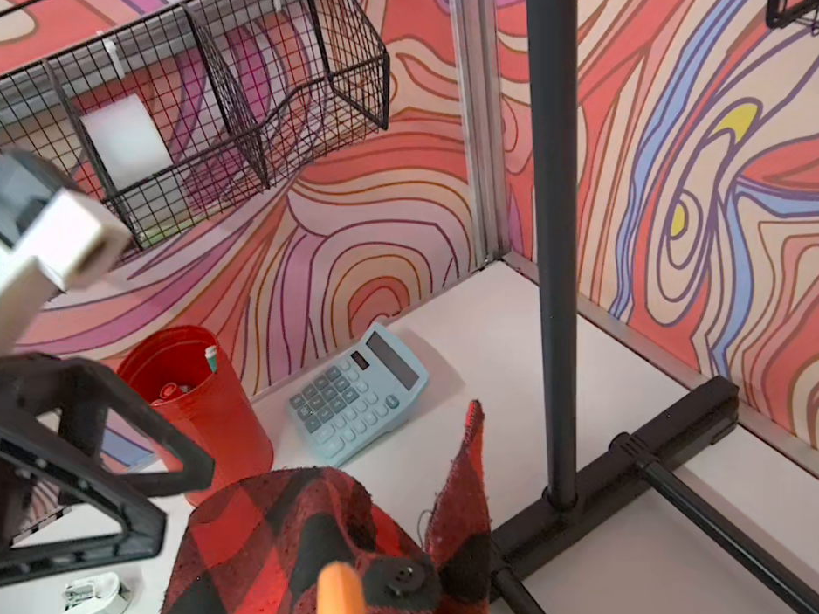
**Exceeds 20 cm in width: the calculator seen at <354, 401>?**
No

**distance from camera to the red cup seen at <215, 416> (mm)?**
547 mm

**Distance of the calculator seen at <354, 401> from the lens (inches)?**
25.5 in

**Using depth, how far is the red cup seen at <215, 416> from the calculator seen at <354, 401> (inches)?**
6.4 in

